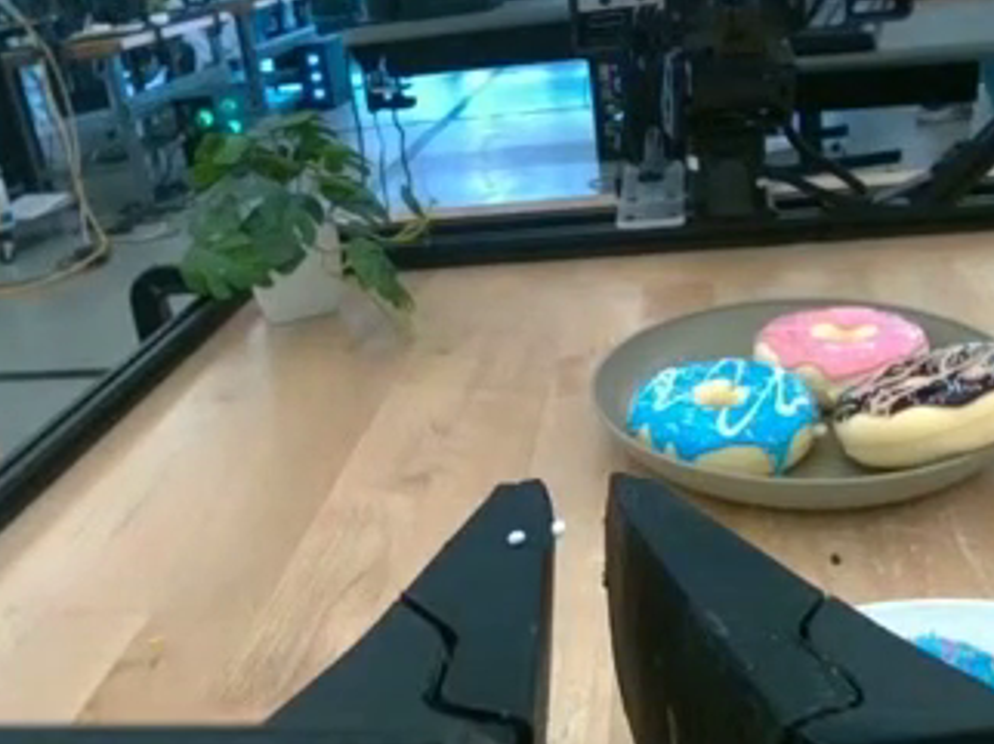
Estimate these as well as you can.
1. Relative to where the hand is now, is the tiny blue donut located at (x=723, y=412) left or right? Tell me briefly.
From what I can see, right.
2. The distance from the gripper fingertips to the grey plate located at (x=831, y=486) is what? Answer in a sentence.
I'd put it at 12.2 inches.
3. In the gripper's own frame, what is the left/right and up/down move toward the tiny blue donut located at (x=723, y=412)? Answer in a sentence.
Go 3.8 inches right and 4.9 inches down.
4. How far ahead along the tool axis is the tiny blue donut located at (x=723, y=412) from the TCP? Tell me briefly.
11.6 inches forward.
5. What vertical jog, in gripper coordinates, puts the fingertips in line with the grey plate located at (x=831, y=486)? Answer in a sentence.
It's 5.3 inches down.
